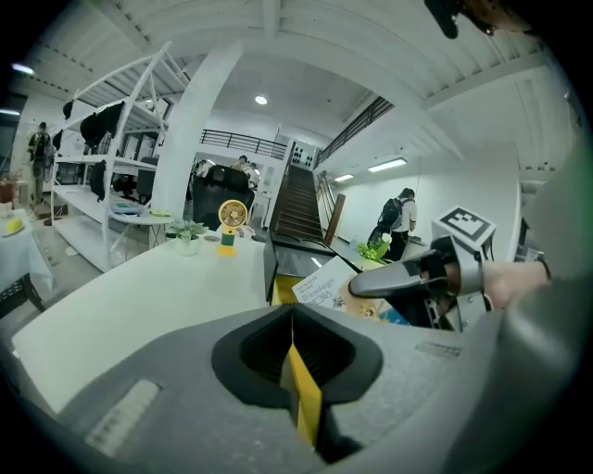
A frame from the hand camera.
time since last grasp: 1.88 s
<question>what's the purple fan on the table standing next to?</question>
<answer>the fan is actually yellow, and it's standing near a small potted plant.</answer>
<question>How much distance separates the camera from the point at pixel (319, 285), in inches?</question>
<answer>About 7.5 inches</answer>
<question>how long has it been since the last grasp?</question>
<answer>1.88 s</answer>
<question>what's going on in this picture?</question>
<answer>a fisheye view from a gripper shows a white table with a small yellow fan and potted plants in a big white room with shelves, a staircase and a few people in the background.</answer>
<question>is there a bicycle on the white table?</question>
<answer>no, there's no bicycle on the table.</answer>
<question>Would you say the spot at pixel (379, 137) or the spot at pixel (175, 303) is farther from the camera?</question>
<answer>The spot at pixel (379, 137)</answer>
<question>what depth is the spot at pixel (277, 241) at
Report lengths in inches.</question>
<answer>About 14.5 inches</answer>
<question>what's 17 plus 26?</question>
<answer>43</answer>
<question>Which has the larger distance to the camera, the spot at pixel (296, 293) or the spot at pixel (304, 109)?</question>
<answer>The spot at pixel (304, 109)</answer>
